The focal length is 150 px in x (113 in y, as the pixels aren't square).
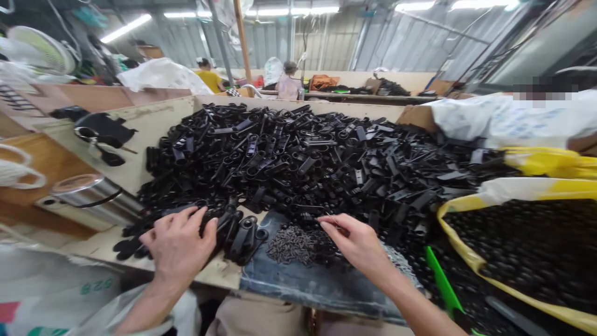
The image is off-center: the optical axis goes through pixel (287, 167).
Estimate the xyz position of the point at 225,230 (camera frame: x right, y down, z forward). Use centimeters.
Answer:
(-14.3, 19.1, 33.8)

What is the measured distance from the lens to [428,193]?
1.110 feet

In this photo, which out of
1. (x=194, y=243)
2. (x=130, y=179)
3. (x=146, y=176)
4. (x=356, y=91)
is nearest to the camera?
(x=194, y=243)

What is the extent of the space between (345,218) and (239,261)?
24.2 centimetres

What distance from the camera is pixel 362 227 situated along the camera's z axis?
0.835ft

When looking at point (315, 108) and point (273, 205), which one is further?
point (315, 108)

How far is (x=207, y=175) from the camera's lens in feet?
1.58

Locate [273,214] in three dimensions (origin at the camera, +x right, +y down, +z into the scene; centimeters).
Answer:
(-3.8, 17.8, 41.5)

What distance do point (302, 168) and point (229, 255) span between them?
29.3cm

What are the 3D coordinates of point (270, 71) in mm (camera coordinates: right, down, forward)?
(-269, -1989, 2307)

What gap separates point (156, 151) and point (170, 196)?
18.4 centimetres

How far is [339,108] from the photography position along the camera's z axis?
506 millimetres

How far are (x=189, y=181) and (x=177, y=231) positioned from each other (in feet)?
0.85

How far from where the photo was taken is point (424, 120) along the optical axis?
0.49 meters

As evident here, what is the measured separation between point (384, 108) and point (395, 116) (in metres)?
0.05

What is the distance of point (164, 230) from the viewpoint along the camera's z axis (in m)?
0.25

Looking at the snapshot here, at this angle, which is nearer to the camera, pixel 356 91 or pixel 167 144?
pixel 167 144

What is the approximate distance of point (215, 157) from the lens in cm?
45.7

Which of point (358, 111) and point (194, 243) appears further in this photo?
point (358, 111)

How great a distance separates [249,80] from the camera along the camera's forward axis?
3.008ft

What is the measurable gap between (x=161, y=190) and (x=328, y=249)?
1.624 ft

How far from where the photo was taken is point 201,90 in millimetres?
676

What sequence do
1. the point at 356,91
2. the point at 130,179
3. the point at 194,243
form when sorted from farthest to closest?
the point at 356,91
the point at 130,179
the point at 194,243
